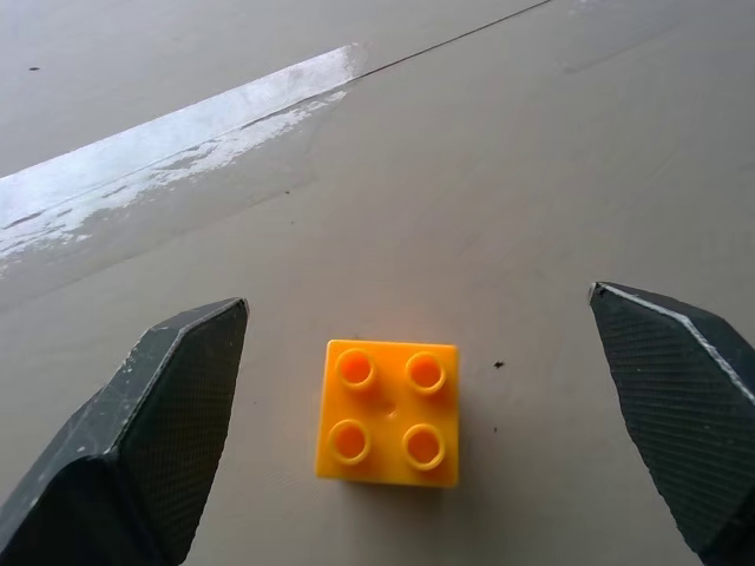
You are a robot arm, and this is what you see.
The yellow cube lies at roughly 10.7 cm from the camera.
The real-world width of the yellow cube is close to 3.2 cm.
